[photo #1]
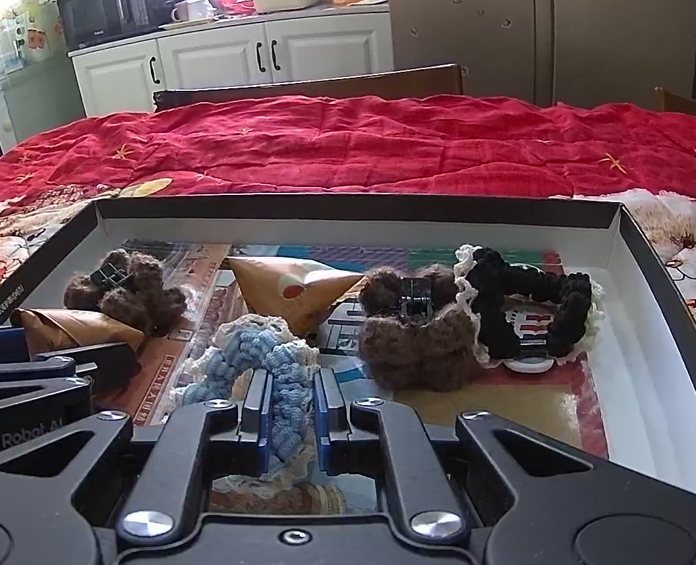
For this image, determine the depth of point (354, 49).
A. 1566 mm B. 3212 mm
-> A
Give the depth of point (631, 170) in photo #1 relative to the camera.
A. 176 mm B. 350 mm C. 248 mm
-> B
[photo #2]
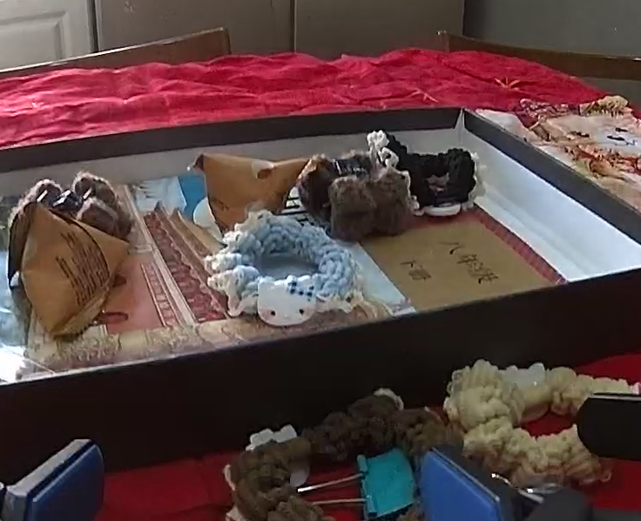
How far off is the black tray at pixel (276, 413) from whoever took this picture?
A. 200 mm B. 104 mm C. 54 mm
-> A
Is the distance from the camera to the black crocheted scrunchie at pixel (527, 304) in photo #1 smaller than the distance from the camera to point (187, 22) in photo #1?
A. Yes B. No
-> A
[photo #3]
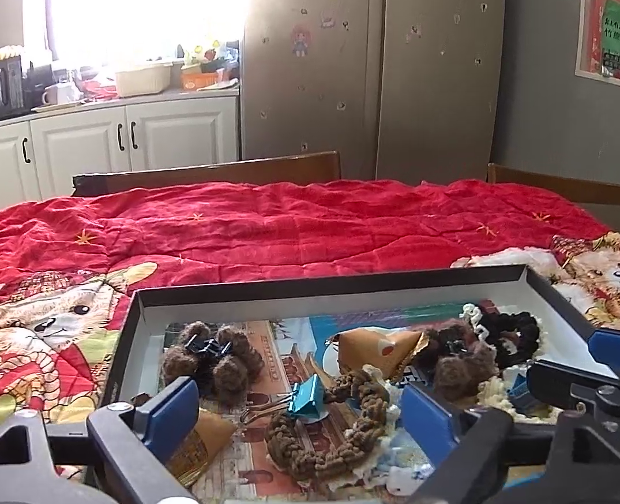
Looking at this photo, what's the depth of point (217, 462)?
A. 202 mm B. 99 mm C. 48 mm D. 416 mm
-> A
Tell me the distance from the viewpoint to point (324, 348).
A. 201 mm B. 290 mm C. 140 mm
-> B
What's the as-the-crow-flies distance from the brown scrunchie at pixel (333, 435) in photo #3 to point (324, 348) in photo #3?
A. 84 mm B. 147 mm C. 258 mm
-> A
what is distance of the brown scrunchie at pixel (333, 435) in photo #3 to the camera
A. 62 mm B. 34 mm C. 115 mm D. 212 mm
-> D
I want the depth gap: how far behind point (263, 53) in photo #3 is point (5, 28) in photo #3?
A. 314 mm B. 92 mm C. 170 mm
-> A
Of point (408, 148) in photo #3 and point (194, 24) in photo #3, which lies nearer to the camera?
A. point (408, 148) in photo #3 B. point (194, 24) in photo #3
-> A
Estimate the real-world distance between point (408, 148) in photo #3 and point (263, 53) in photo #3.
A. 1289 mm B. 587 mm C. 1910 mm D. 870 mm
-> B
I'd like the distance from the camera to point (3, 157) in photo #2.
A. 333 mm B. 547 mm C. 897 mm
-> A
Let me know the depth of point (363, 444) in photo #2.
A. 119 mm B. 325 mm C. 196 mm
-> C
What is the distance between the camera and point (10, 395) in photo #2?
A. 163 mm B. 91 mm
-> A
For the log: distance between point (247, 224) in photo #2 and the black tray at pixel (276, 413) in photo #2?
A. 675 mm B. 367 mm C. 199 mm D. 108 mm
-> D
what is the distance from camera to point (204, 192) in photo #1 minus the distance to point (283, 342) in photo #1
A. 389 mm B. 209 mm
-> B
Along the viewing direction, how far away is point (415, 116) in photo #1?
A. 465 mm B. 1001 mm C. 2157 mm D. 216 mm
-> A
